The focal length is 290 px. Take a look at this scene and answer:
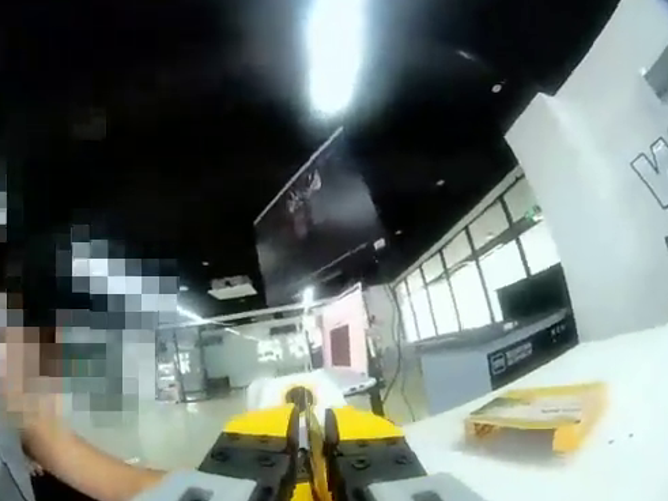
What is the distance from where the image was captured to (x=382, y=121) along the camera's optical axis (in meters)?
2.331

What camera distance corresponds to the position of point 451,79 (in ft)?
6.332

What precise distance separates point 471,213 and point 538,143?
208.8 centimetres

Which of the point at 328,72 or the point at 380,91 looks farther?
the point at 380,91

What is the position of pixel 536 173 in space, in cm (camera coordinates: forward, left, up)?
(210.7, -188.0, 74.0)

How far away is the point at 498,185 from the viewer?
134.00 inches

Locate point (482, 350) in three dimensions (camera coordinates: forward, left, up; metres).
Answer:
(1.853, -1.123, -0.723)

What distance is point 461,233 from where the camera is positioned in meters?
4.518

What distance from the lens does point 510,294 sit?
10.638 ft

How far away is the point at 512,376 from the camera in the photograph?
178.0 centimetres

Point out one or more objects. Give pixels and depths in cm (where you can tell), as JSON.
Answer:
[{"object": "yellow pouch", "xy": [319, 482]}, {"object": "flat yellow box", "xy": [542, 413], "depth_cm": 28.4}]

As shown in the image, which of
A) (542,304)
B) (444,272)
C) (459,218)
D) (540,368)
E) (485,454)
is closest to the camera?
(485,454)

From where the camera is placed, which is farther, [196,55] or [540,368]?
[196,55]

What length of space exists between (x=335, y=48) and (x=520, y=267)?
11.120 feet

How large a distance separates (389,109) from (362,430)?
2.517m

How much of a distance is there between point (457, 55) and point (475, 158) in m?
1.455

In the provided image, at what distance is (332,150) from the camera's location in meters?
0.745

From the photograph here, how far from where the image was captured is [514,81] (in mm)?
1867
